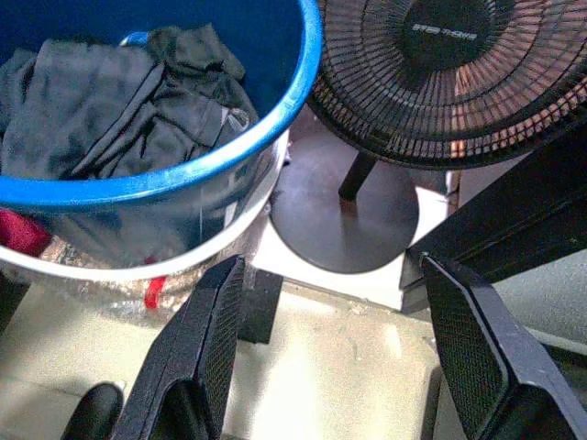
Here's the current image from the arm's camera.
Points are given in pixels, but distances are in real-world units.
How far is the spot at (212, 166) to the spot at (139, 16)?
11.7 in
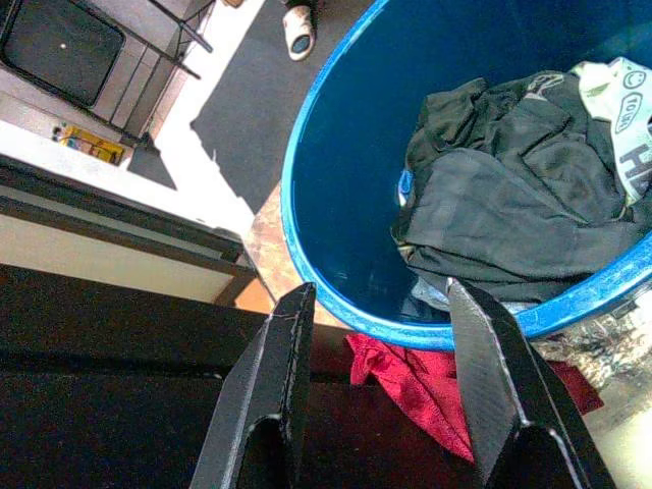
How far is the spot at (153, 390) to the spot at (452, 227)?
10.1 in
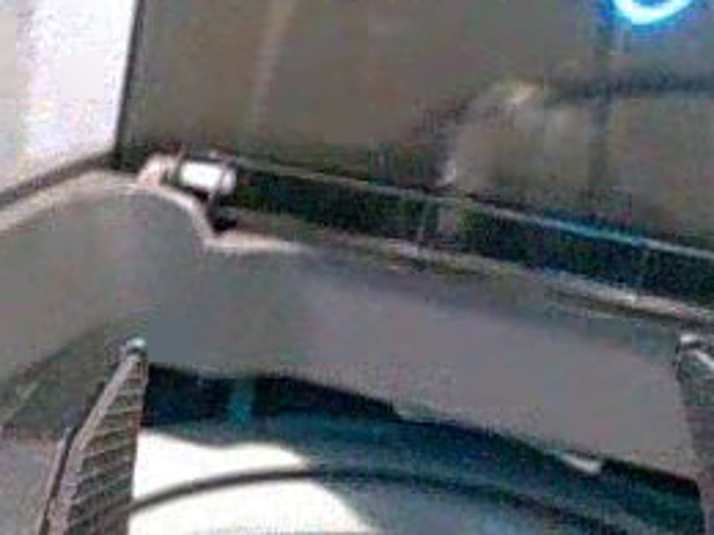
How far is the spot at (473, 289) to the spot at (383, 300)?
1.6 in
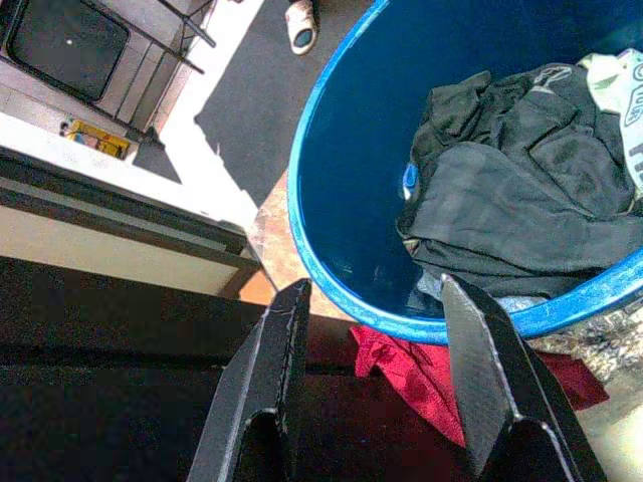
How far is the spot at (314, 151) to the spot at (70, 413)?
10.3 in
